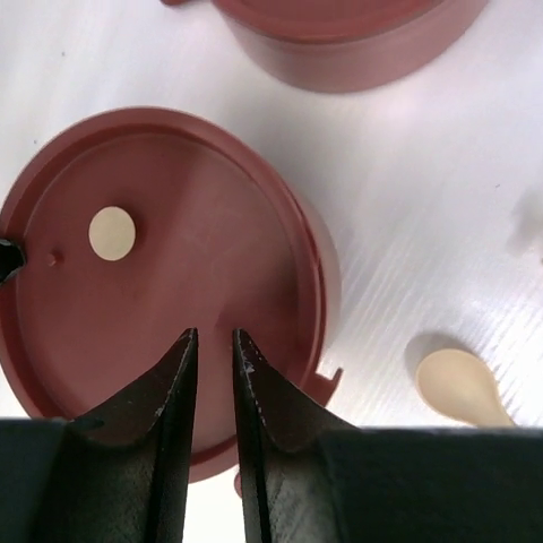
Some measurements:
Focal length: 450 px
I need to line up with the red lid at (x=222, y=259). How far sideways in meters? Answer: 0.003 to the right
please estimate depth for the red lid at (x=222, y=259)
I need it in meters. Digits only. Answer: 0.166
